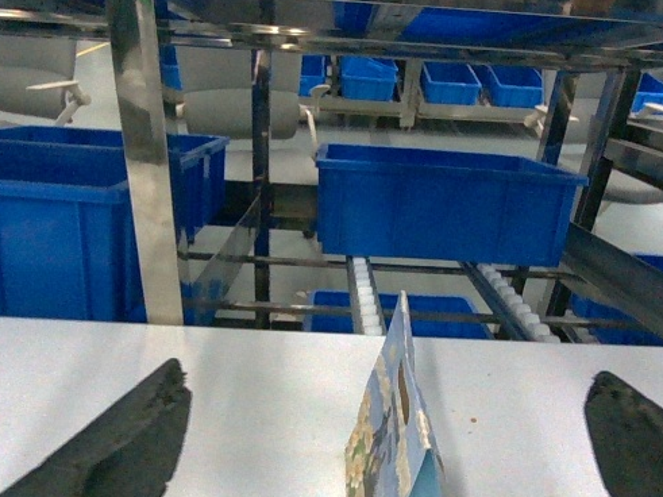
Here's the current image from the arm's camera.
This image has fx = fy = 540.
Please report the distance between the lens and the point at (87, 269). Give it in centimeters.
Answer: The depth is 60.5 centimeters.
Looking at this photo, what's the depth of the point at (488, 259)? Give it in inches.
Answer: Around 38.6 inches.
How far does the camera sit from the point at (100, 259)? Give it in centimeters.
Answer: Depth: 60.1 centimeters.
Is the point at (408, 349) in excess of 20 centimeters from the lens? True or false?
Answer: True.
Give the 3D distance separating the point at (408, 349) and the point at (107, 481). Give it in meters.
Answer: Roughly 0.248 meters in a straight line.
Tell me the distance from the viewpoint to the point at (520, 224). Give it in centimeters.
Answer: Maybe 95.4 centimeters.
